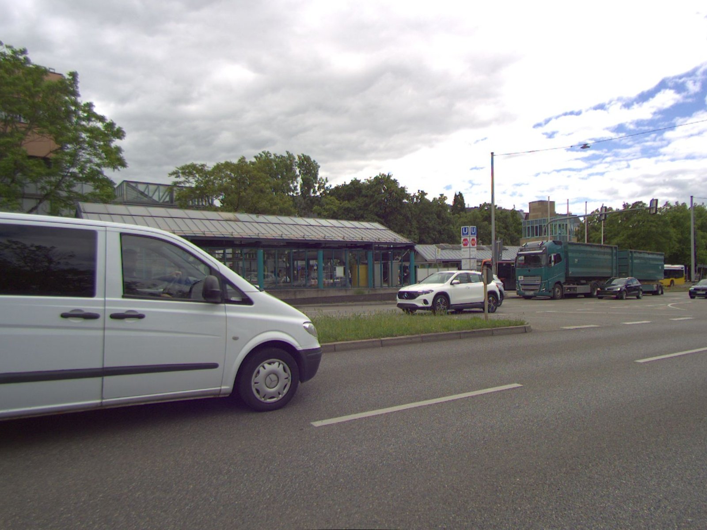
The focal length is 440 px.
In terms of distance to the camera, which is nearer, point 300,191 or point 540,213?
point 540,213

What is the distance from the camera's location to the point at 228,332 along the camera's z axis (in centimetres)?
432

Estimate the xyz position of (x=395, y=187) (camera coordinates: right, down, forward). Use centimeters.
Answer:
(617, -1097, 6414)

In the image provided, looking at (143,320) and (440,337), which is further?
(440,337)

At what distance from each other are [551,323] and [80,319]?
10.8 m

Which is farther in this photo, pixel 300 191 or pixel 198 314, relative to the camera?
pixel 300 191

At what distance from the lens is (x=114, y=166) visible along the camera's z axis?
980 inches

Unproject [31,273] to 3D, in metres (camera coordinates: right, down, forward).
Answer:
(-3.25, 0.08, 4.42)

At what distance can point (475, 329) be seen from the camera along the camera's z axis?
9.57m

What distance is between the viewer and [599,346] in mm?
8229

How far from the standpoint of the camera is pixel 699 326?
37.9 ft

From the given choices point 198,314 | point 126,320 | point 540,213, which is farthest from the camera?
point 540,213

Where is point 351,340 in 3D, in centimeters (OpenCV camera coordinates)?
(-3, 132, 795)

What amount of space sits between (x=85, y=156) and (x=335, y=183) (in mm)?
50928

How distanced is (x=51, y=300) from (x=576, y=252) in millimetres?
32840

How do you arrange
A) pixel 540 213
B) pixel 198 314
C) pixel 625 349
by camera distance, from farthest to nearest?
pixel 540 213
pixel 625 349
pixel 198 314

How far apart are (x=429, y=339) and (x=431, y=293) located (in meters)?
6.98

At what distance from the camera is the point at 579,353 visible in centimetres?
761

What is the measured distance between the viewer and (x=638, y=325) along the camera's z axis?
37.8 ft

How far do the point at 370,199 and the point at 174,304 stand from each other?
6196 centimetres

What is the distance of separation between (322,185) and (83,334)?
68972mm

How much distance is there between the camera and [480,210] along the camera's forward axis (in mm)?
79683

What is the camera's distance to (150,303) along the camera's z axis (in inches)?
156
